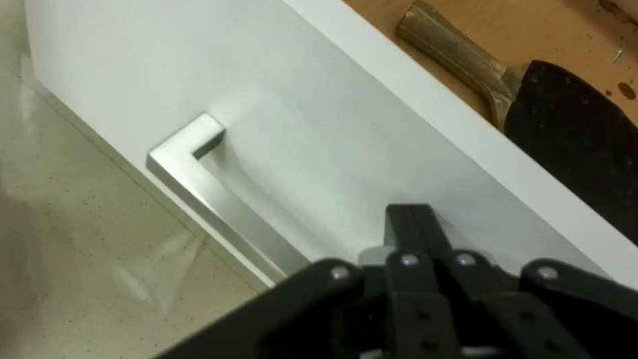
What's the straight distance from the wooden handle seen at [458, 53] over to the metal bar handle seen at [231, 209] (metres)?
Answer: About 0.244 metres.
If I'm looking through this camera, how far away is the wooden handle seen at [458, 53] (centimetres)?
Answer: About 36.6 centimetres.
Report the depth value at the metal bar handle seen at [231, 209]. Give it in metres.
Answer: About 0.191 metres.
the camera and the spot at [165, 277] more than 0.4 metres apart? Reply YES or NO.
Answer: YES.
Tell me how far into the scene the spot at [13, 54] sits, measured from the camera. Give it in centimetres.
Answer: About 102.6 centimetres.
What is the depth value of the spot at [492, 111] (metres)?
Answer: About 0.371 metres.
